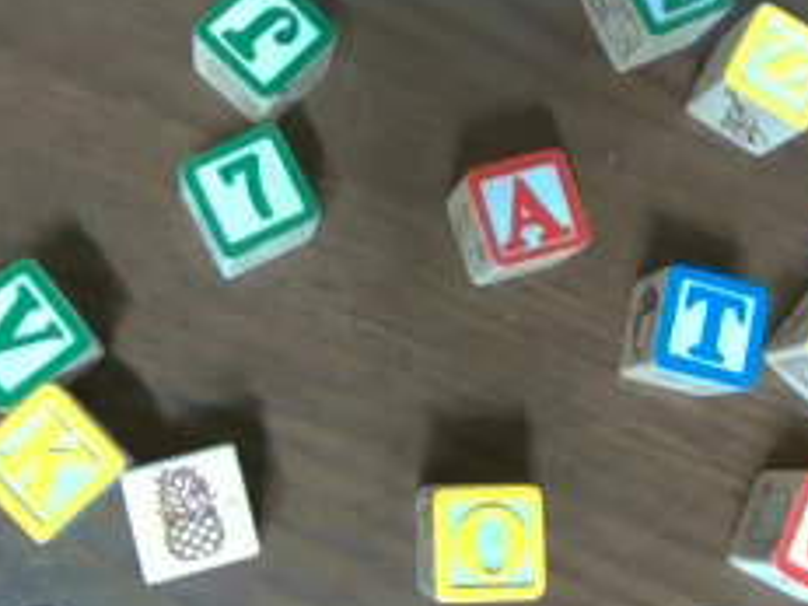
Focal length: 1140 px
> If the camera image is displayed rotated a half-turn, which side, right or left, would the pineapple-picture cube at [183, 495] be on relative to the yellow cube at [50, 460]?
left
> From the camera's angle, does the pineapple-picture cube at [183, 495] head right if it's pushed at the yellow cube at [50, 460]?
no
